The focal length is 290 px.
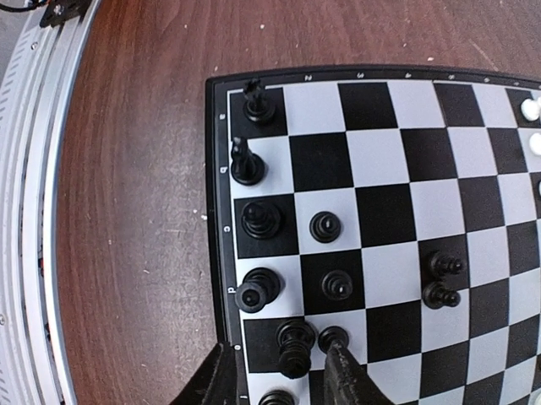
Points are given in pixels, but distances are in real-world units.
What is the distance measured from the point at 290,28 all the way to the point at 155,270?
189mm

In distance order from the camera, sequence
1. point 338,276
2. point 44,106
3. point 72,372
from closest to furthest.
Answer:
point 338,276 < point 72,372 < point 44,106

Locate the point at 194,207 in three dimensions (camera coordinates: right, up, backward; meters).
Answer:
(-0.048, -0.004, -0.167)

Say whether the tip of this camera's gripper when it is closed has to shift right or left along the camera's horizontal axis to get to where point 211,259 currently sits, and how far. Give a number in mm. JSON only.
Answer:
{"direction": "left", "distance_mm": 35}

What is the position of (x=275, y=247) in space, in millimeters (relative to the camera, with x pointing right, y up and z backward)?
(1, -24, -143)

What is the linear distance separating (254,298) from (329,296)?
45 millimetres

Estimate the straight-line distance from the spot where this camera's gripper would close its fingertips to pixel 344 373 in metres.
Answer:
0.030

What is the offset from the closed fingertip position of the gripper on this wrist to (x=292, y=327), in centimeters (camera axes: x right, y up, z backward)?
(0.7, -0.8, -3.9)

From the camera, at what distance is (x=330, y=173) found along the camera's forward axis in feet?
0.482

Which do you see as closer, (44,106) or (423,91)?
(423,91)

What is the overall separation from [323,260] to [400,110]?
3.76 inches

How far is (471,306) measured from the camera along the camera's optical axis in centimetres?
12.9

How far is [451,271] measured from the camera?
0.116m

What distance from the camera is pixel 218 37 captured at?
0.185 m

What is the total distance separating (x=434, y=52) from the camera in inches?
6.79

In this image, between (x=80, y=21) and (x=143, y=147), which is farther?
(x=80, y=21)

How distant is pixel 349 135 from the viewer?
0.150m

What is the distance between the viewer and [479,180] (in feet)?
0.459

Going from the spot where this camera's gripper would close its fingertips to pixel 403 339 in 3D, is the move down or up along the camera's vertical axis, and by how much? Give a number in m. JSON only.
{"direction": "down", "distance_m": 0.020}

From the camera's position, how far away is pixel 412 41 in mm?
175

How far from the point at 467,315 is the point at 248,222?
0.440 ft

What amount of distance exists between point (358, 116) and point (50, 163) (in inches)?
9.04

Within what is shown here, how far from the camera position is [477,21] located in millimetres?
176

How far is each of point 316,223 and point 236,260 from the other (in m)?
0.045

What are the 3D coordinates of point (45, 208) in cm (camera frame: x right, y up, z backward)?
(-18.0, -0.7, -17.5)

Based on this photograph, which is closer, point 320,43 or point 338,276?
point 338,276

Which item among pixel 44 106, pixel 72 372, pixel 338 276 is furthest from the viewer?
pixel 44 106
